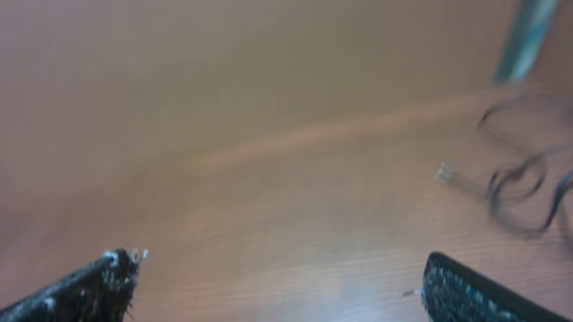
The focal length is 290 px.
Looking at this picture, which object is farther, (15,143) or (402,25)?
(15,143)

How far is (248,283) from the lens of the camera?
488 mm

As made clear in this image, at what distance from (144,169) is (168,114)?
18.6 cm

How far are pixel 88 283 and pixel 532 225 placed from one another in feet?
1.91

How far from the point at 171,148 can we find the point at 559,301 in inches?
31.73

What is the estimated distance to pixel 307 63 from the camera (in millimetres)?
651

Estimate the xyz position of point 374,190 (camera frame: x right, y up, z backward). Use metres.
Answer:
(0.177, -0.060, -0.566)

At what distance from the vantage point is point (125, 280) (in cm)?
8.4

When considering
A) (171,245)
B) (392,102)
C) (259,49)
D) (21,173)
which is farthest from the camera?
(21,173)

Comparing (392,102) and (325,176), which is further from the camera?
(392,102)

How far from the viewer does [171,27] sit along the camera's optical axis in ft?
1.90

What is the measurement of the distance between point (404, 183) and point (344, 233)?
15.9 centimetres

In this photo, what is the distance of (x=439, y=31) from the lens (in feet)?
2.04

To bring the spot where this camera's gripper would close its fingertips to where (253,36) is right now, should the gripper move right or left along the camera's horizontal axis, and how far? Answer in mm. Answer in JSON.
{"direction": "left", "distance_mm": 63}

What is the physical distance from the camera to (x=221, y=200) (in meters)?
0.64

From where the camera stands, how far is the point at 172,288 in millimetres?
514

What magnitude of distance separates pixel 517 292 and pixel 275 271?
0.35 metres

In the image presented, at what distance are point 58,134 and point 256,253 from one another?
1.985ft

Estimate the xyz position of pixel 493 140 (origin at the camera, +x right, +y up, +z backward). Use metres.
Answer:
(0.427, 0.038, -0.586)

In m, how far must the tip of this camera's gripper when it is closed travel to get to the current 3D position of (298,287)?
0.41

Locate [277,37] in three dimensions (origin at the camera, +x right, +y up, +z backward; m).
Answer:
(-0.013, 0.256, -0.606)

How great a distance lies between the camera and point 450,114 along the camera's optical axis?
0.67m

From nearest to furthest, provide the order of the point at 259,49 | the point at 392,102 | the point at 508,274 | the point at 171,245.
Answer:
the point at 508,274, the point at 171,245, the point at 259,49, the point at 392,102

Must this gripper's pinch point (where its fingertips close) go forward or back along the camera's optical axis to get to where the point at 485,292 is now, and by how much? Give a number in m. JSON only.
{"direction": "back", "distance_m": 0.027}

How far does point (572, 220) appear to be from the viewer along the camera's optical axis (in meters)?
0.44

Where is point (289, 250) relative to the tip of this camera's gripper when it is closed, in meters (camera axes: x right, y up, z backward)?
(0.010, -0.127, -0.420)
